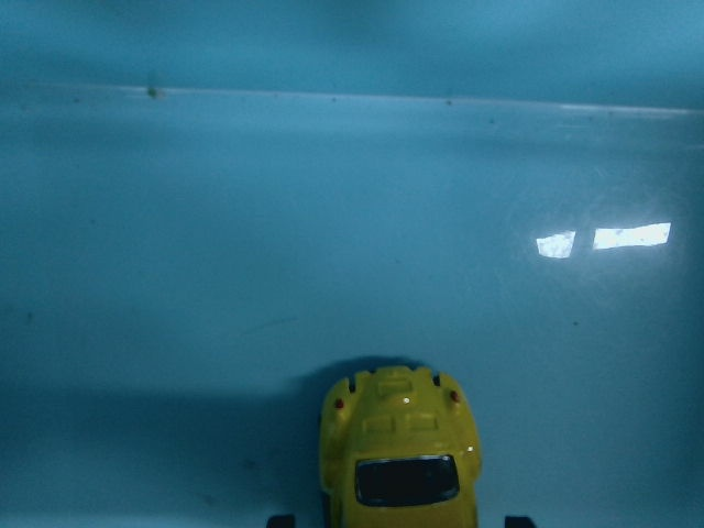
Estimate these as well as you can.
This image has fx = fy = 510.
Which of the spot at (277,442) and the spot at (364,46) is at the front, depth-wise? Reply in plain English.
The spot at (364,46), it seems.
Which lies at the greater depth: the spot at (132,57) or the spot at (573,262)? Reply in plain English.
The spot at (573,262), it's more distant.
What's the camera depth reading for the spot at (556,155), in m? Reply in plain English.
Estimated at 0.152 m.
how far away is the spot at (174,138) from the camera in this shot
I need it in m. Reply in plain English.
Looks like 0.145 m.
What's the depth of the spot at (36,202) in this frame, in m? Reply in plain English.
I'd estimate 0.146 m.
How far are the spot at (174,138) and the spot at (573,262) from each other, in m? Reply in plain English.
Close to 0.125 m.
